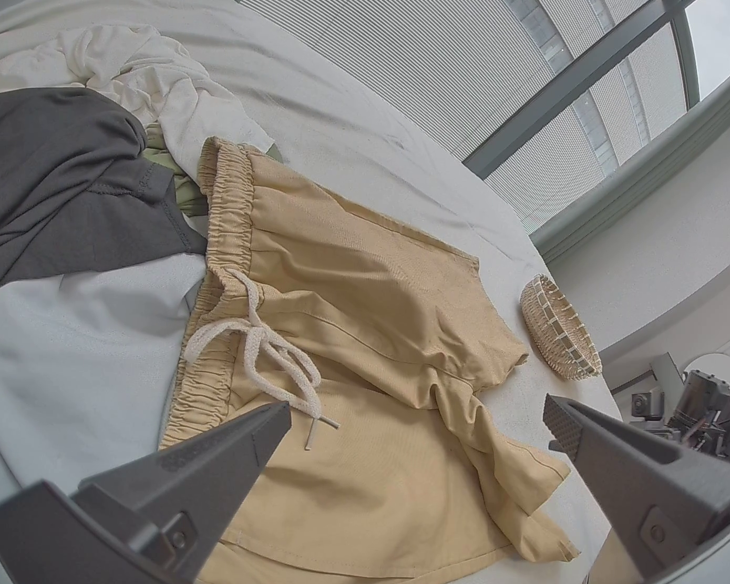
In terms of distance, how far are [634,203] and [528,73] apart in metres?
1.233

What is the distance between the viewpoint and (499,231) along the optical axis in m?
0.833

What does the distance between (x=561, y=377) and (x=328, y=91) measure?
0.819 m

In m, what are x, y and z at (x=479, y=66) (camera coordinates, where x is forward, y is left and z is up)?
(0.899, -0.479, 1.008)

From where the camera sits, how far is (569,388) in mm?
485

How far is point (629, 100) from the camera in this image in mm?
815

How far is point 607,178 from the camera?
47.34 inches

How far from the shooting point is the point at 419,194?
0.524 meters

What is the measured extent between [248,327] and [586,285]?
2132mm

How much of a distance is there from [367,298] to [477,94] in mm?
1332

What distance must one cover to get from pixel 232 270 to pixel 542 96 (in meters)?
1.561

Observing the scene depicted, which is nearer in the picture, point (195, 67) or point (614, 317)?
point (195, 67)

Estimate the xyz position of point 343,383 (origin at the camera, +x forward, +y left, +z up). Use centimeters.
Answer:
(21.3, 1.8, -7.3)

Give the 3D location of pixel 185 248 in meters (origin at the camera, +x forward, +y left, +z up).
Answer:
(0.165, 0.120, 0.026)

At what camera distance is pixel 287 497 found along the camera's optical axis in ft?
0.497

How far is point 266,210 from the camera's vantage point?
0.609 feet

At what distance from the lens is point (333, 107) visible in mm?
496

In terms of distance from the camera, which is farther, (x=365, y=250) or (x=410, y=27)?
(x=410, y=27)

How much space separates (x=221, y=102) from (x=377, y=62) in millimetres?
995

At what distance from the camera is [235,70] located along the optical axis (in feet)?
1.146

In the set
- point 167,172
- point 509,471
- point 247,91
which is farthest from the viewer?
point 247,91

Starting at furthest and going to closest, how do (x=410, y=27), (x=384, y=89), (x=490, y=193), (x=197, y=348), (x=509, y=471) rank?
(x=490, y=193), (x=384, y=89), (x=410, y=27), (x=509, y=471), (x=197, y=348)

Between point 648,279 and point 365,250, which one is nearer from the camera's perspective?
point 365,250
